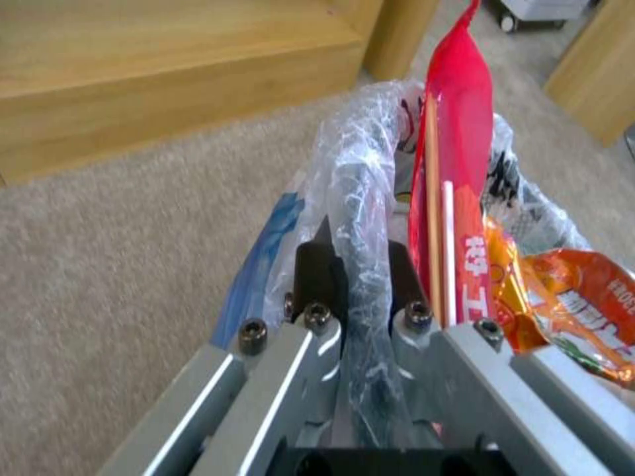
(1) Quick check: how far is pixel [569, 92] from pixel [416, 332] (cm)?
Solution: 126.0cm
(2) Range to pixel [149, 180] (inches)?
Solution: 17.5in
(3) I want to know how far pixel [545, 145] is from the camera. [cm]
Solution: 93.1cm
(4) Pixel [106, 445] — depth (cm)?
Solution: 30.0cm
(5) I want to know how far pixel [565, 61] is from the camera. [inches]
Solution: 41.4in
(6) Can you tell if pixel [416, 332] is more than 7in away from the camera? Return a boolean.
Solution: false
